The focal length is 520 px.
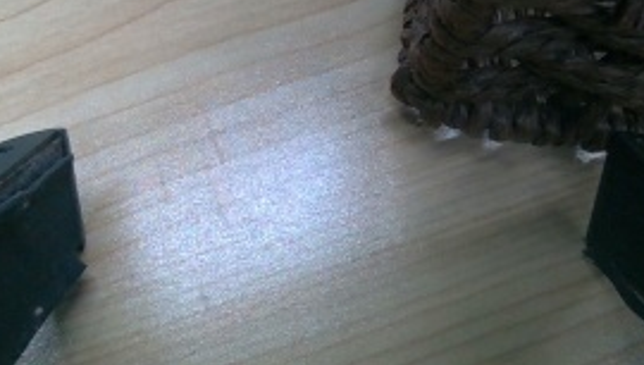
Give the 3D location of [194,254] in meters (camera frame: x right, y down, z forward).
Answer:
(-0.024, 0.013, 0.095)

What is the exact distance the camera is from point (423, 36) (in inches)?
3.03

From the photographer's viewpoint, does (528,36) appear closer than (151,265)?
Yes

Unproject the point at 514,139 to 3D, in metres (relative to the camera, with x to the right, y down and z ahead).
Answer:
(0.037, -0.008, 0.100)

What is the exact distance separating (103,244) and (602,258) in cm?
8.9

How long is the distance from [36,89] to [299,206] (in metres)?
0.060

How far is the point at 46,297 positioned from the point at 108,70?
0.052m

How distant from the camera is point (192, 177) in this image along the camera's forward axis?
3.94 inches

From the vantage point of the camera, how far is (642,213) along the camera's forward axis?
7.6cm

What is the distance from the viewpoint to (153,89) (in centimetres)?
10.6

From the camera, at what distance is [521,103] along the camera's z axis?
0.290 ft

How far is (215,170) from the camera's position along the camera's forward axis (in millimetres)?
101

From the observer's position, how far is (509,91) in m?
0.086

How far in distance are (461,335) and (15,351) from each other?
70 mm

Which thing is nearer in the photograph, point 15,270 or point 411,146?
point 15,270

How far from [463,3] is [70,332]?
0.083 m

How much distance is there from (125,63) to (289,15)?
3.7 centimetres

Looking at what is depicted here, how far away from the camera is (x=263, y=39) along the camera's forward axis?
4.36 inches

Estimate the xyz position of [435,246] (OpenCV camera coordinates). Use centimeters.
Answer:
(2.1, 1.2, 9.8)

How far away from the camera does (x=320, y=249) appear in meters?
0.097
